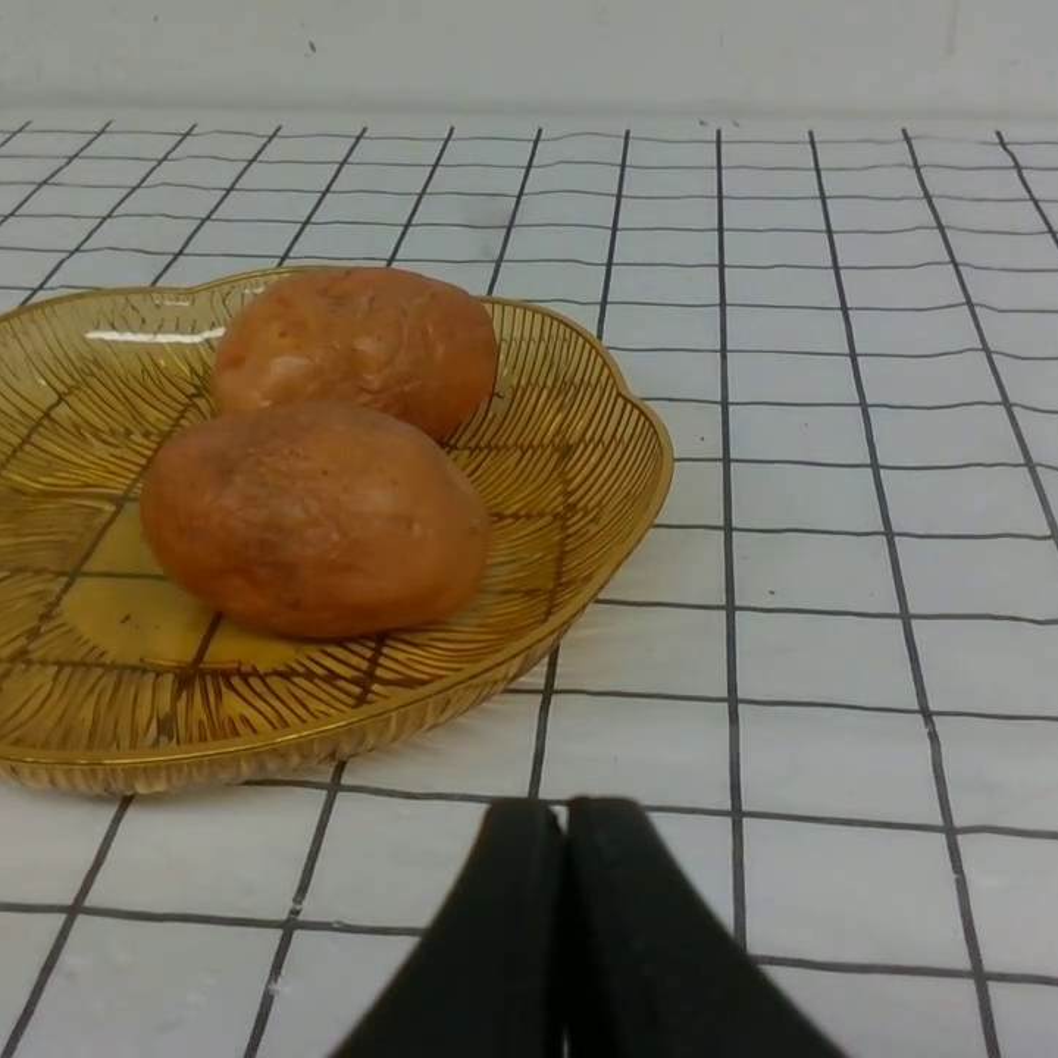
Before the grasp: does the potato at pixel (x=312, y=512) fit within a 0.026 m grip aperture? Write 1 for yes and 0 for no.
0

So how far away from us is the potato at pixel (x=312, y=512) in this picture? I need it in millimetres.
327 mm

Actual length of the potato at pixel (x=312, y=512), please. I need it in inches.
3.5 in

